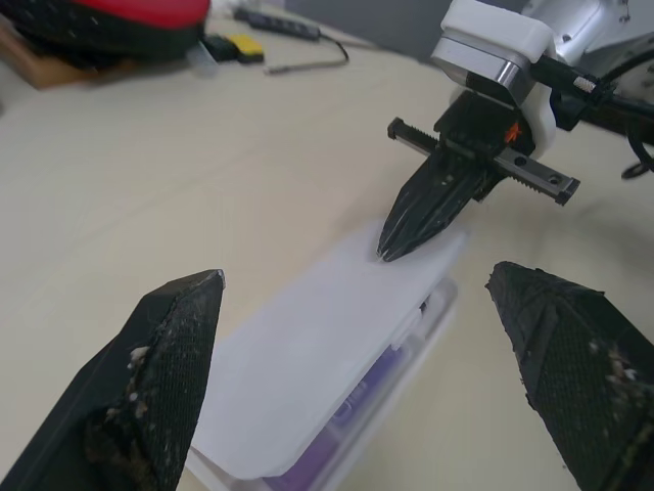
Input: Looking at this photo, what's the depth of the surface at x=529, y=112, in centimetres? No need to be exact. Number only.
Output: 23
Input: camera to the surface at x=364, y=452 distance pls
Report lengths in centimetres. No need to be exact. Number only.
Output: 22
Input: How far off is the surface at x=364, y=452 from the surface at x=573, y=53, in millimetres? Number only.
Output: 257
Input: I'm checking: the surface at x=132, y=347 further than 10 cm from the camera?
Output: No
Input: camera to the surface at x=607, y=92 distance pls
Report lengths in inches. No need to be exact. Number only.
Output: 7
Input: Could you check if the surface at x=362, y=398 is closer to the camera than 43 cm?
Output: Yes
